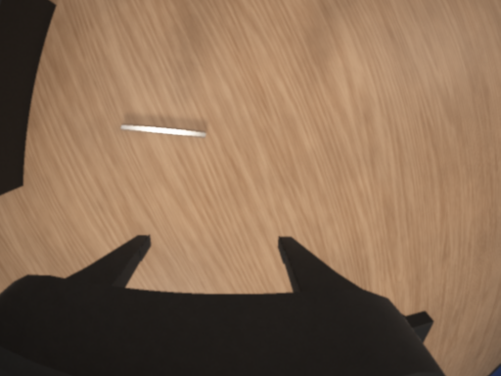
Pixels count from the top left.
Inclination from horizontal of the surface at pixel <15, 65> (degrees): 90
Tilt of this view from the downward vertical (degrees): 17
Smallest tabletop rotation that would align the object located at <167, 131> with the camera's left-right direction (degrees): 8
